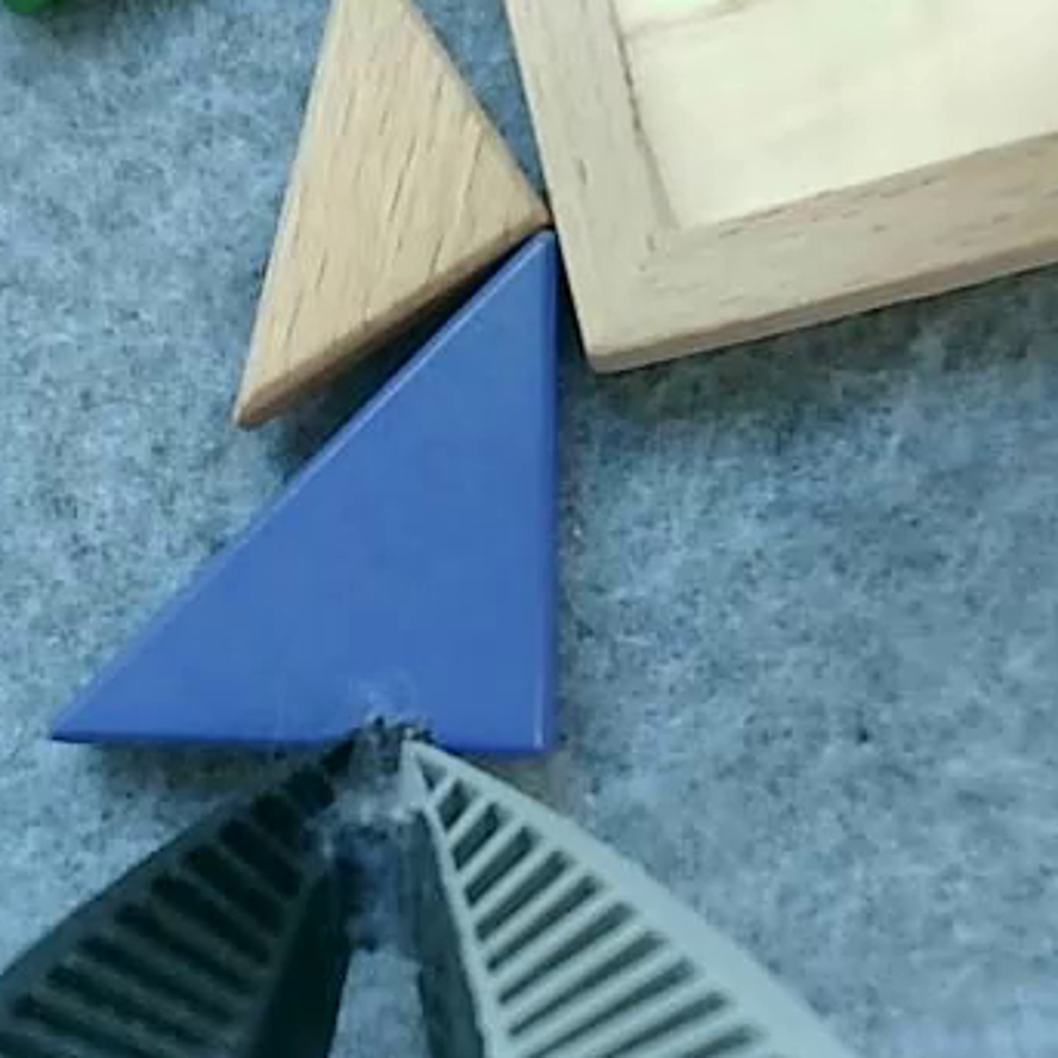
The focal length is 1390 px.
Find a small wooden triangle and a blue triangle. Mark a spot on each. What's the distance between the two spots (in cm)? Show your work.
Small wooden triangle: pixel (387, 171), depth: about 12.5 cm
Blue triangle: pixel (374, 572), depth: about 12.2 cm
Difference in the image plane: about 3.6 cm
Depth difference = 12.5 - 12.2 = 0.3 cm
Distance = sqrt(difference in the image plane^2 + depth difference^2) = sqrt(3.6^2 + 0.3^2) = 3.6 cm
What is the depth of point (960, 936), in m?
0.122
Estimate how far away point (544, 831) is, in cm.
10.4
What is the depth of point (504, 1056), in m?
0.084
